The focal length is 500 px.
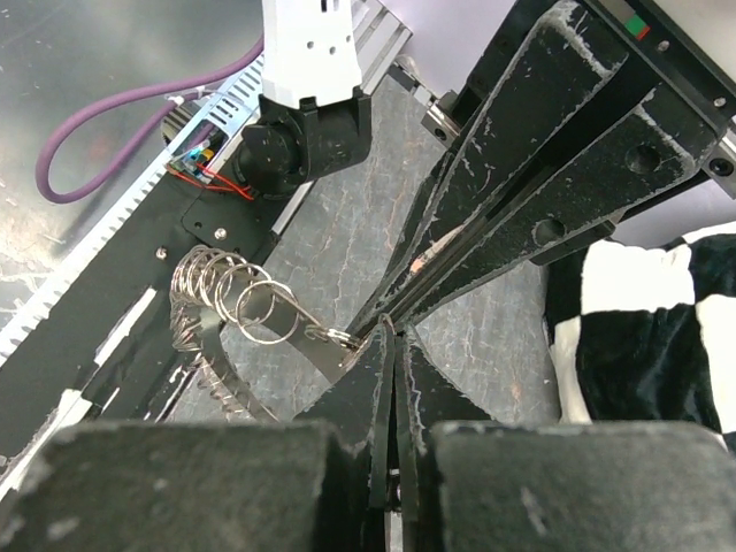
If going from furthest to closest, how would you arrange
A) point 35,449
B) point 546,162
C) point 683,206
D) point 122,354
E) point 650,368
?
point 683,206
point 650,368
point 122,354
point 35,449
point 546,162

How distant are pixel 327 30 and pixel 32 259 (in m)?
0.279

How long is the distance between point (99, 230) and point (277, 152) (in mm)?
164

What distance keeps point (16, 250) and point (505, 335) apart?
495mm

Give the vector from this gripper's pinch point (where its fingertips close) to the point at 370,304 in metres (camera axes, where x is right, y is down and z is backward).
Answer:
(-0.007, -0.008, -0.023)

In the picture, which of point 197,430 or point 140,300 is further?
point 140,300

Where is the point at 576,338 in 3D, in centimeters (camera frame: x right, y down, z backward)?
(24.6, 7.4, -56.8)

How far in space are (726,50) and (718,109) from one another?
13mm

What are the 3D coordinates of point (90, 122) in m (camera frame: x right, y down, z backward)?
(-0.235, -0.131, -0.437)

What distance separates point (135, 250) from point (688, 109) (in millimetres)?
415

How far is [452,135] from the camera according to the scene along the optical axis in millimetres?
191

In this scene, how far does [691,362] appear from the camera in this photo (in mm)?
496

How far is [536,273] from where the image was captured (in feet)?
2.166

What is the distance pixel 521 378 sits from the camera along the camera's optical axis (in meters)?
0.601

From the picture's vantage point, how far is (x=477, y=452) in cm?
3.3

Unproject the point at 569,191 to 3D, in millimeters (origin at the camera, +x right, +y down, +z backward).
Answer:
(55, -23, -131)

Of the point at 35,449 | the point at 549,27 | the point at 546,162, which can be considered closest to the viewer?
the point at 549,27

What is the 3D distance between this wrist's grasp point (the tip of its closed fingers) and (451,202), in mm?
43

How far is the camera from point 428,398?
0.290ft

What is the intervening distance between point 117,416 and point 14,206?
179 millimetres

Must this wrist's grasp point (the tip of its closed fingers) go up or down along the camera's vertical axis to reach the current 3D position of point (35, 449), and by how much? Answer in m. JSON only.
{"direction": "down", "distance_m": 0.105}

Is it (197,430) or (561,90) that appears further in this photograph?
(561,90)

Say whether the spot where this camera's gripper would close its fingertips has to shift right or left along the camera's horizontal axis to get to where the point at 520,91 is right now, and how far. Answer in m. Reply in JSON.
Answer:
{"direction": "right", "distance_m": 0.031}

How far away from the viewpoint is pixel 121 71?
1.511ft

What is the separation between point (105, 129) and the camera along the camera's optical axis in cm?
44.2

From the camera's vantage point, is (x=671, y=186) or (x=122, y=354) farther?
(x=122, y=354)

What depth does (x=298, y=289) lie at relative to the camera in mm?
493
